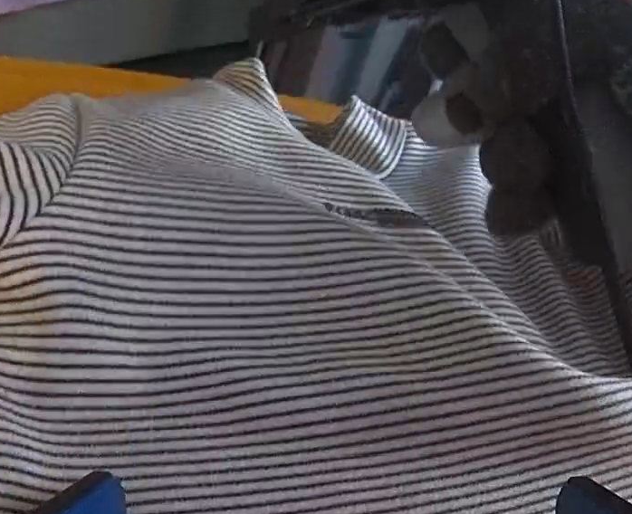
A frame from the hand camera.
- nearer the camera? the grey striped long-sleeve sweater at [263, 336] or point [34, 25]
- the grey striped long-sleeve sweater at [263, 336]
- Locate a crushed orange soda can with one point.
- not found
